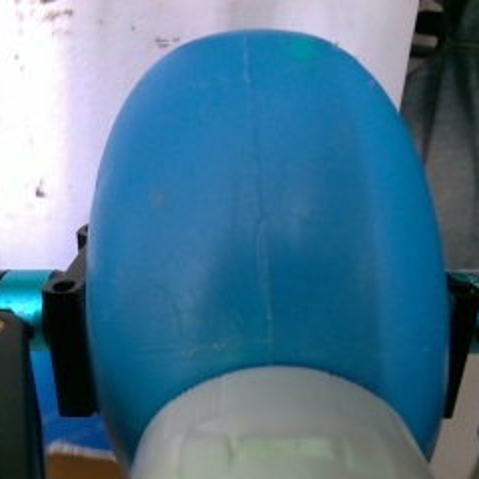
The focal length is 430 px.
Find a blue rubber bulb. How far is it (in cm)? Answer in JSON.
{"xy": [264, 258], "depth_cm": 6.8}
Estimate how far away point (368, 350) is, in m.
0.067
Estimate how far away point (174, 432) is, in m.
0.057
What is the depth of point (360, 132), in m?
0.074
